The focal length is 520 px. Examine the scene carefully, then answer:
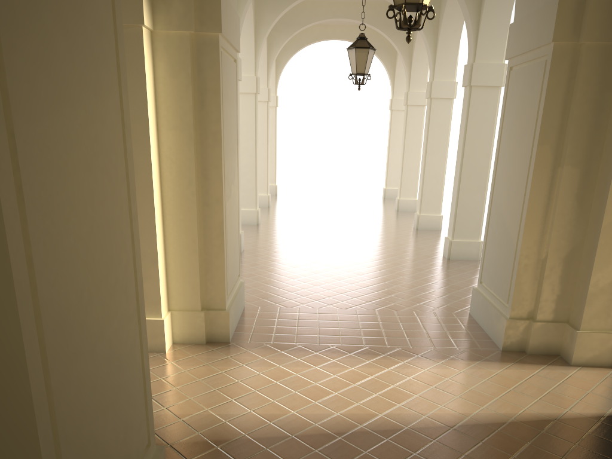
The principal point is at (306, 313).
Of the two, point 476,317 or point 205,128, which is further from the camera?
point 476,317

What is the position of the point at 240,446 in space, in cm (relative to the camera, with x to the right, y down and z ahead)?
(-57, 116, 453)

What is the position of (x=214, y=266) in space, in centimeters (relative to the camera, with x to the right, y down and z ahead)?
(-113, -57, 649)

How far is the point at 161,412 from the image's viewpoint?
5.04 metres

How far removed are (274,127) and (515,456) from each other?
19635mm

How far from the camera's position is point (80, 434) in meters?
2.48

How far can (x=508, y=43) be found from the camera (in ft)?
22.5

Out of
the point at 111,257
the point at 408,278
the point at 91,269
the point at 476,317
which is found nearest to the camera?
the point at 91,269

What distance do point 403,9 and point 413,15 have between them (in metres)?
10.9

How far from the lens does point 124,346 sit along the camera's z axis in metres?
3.03

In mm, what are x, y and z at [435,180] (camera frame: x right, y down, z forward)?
(3690, -3770, 14857)

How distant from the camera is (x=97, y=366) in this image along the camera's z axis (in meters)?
2.65

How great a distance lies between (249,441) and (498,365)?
10.9ft

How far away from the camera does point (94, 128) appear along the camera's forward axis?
254 cm

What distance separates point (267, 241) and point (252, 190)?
266 cm

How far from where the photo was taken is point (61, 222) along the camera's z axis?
2.23m

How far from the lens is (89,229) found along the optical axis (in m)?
2.51

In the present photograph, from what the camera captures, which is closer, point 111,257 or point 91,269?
point 91,269

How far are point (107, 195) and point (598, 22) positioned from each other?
5.45 metres

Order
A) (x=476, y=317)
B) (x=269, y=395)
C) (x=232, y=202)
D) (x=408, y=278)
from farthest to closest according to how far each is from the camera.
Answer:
(x=408, y=278), (x=476, y=317), (x=232, y=202), (x=269, y=395)

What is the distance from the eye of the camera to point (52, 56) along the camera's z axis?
6.93ft

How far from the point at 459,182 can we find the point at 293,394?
7.60m

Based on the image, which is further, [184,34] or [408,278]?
[408,278]
